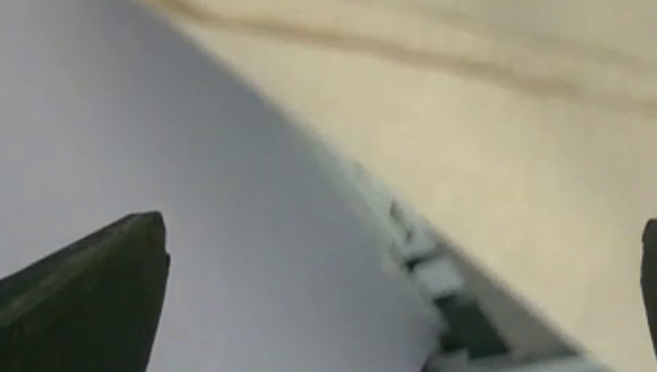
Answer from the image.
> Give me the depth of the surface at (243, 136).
0.468 meters
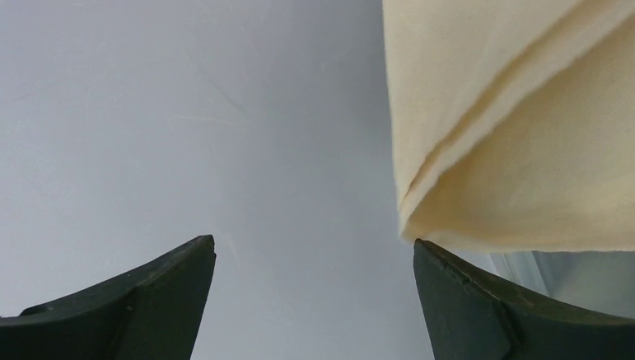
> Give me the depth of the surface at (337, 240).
0.361 meters
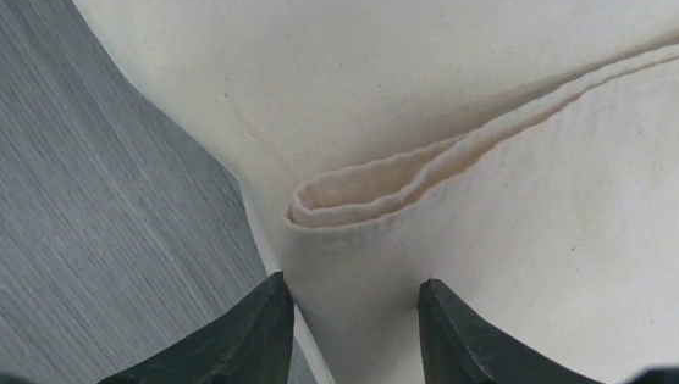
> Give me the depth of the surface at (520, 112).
0.143 meters
